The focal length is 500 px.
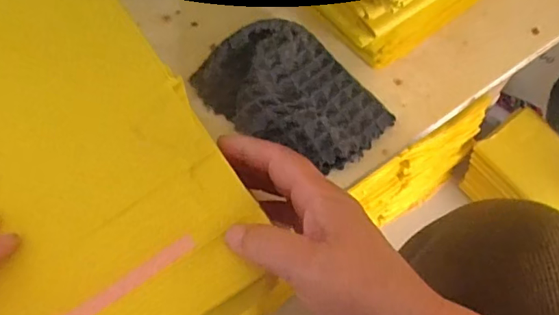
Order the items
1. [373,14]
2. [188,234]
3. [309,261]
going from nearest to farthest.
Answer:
[309,261] < [188,234] < [373,14]

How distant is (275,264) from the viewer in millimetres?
247

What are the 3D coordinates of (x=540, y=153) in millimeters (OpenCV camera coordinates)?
(398, -7, 768)

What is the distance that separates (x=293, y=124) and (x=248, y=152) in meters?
0.08

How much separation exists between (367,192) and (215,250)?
0.42m

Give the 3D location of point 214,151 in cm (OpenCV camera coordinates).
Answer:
(-3.7, -0.3, 28.9)

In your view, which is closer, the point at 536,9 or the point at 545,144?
the point at 536,9

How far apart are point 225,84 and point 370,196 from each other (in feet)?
1.13

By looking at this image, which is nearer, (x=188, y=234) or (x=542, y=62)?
(x=188, y=234)

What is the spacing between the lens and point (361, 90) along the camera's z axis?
1.287 feet

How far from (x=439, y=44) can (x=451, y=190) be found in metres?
0.45

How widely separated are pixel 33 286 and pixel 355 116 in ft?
0.79

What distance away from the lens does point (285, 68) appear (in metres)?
0.39

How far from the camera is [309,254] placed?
0.24m

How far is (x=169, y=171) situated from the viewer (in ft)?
0.94

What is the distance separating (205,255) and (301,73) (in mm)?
182

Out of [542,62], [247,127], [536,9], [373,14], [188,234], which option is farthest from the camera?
[542,62]

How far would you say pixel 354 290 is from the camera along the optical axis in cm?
23.6

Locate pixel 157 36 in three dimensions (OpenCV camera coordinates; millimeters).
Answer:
(-105, -104, 433)

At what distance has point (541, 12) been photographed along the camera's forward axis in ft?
1.46

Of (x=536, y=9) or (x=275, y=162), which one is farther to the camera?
(x=536, y=9)

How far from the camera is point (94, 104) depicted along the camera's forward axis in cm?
30.8

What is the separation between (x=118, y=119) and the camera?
0.986 feet
